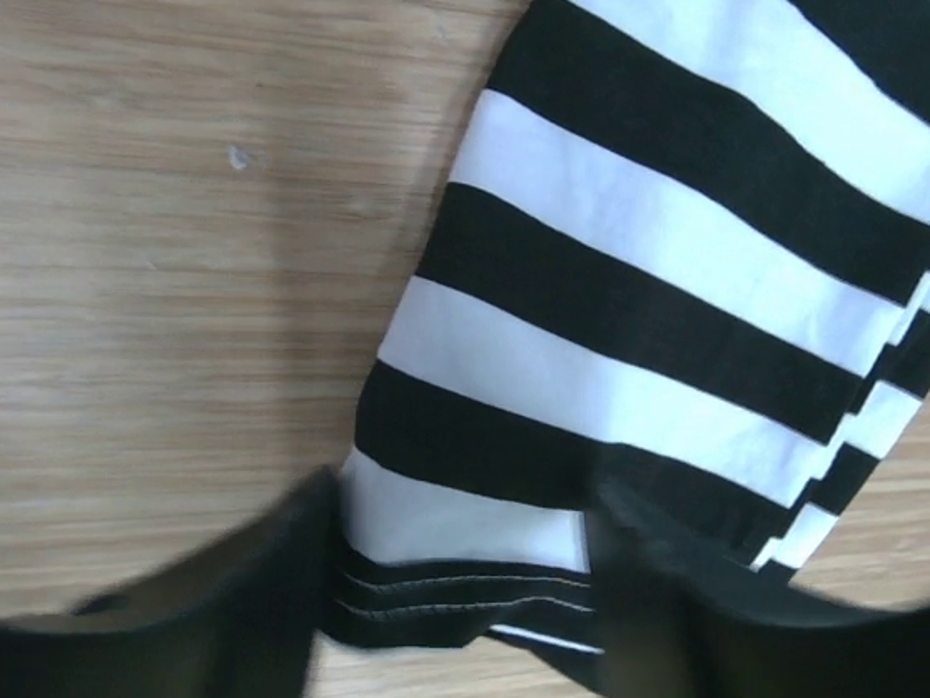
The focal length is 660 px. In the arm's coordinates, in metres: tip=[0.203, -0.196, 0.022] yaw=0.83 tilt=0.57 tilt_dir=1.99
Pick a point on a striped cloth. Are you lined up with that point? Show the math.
Striped cloth: pixel (715, 254)
Where the gripper would land: (462, 484)
Gap right in the image ≈ 0.055 m
Gap up in the image ≈ 0.051 m
Image right, in the arm's axes = (cos(yaw), sin(yaw)) = (cos(0.83), sin(0.83)) = (0.675, 0.738)
Image up, in the arm's axes = (-sin(yaw), cos(yaw)) = (-0.738, 0.675)
Move = gap right × image right + gap up × image up = 0.055 × (0.675, 0.738) + 0.051 × (-0.738, 0.675) = (-0.001, 0.075) m
Goal = tip + move = (0.203, -0.196) + (-0.001, 0.075) = (0.202, -0.121) m
Length of the move = √((-0.001)² + 0.075²) = 0.075 m
Lined up (within 0.02 m)? 0.075 ≥ 0.02, so no
